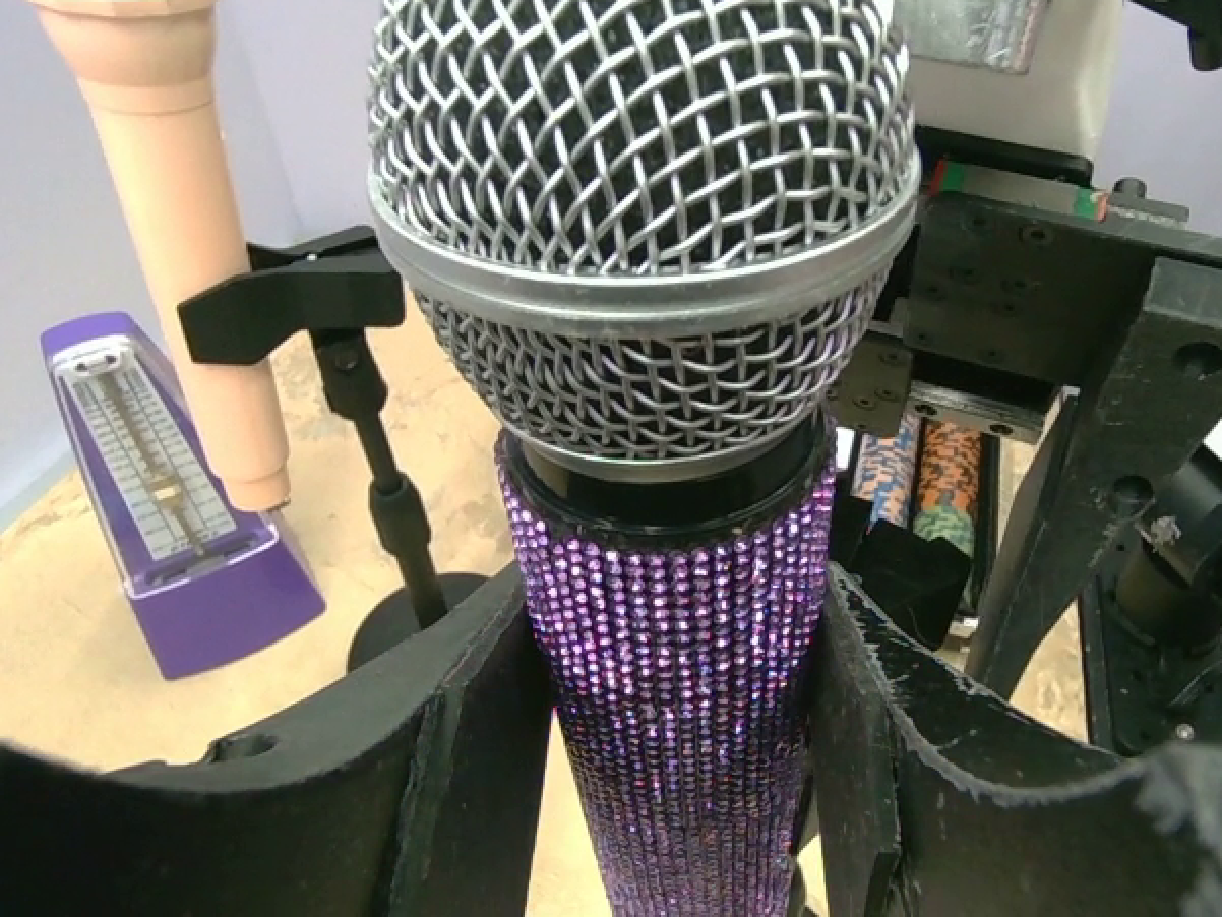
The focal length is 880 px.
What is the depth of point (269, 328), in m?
0.33
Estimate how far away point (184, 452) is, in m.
0.45
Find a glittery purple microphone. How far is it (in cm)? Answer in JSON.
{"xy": [647, 159], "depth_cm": 6.7}
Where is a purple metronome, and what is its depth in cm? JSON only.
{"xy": [222, 592], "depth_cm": 48.7}
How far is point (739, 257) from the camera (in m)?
0.07
